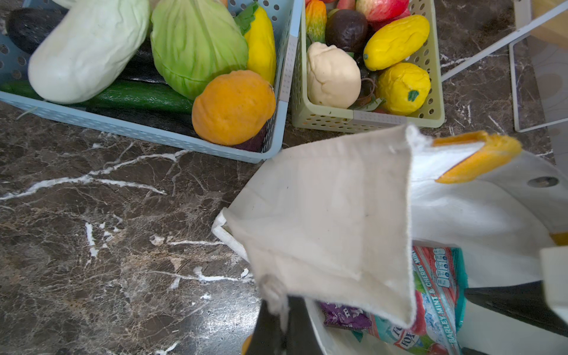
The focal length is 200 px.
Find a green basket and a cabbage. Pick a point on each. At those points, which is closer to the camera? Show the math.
Green basket: pixel (342, 121), depth ~ 26.2 cm
Cabbage: pixel (200, 47), depth ~ 18.4 cm
Compare the depths: 18.4 < 26.2
Answer: cabbage
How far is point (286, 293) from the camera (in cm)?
7.4
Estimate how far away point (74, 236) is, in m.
0.24
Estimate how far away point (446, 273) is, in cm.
22.4
